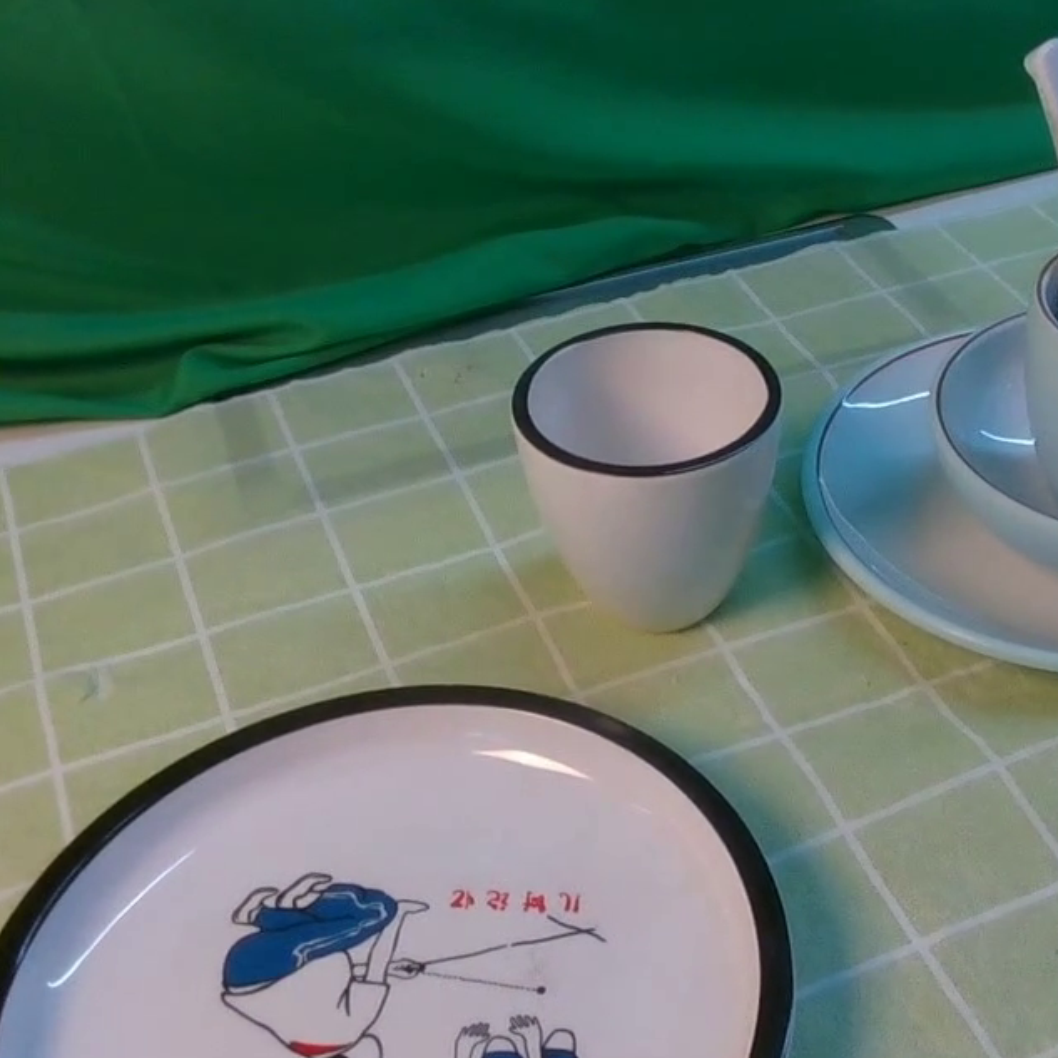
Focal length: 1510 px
Picture-wise, is the plate at x=393, y=961 up or down from the cup? down
To end up at the cup, should the plate at x=393, y=961 be nudged left or right? right
Is the cup more than 20 centimeters wide from edge to edge? (Y/N) N
